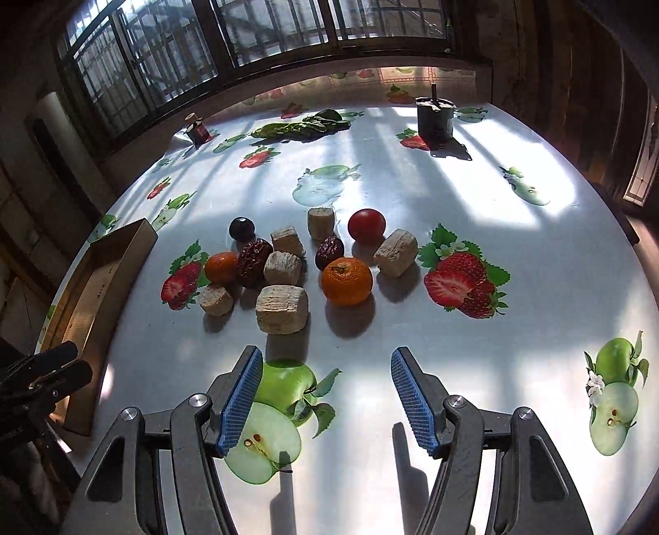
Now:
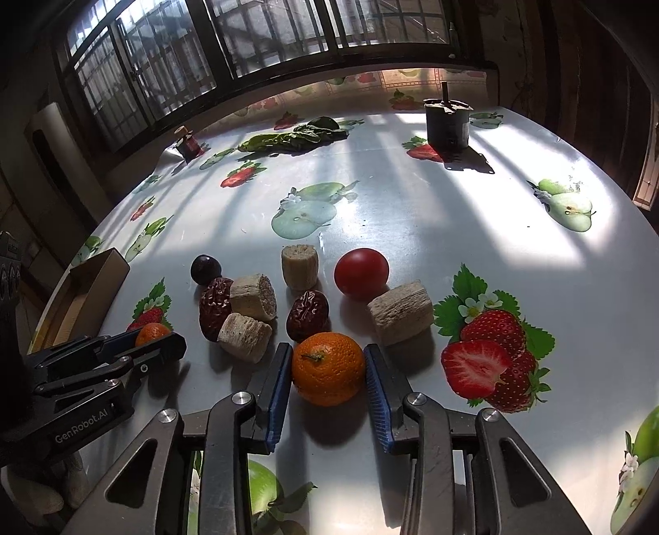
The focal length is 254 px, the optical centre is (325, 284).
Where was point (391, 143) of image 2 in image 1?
[387, 133]
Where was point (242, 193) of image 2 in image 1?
[262, 172]
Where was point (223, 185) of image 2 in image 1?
[241, 166]
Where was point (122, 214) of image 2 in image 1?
[136, 194]
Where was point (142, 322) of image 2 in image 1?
[182, 274]
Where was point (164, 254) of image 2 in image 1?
[195, 221]
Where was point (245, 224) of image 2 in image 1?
[269, 196]
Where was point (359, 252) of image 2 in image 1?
[365, 210]
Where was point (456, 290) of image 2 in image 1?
[434, 239]
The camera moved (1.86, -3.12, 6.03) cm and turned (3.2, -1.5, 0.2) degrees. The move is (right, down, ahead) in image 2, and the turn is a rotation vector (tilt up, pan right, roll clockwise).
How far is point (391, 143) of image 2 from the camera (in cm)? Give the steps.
Same point in image 1: (387, 133)
Lens distortion: too large to triangulate
Depth by eye ~ 29.3 cm
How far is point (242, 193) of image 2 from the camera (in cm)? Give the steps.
Same point in image 1: (262, 172)
Lens distortion: too large to triangulate
Depth by eye ~ 28.6 cm
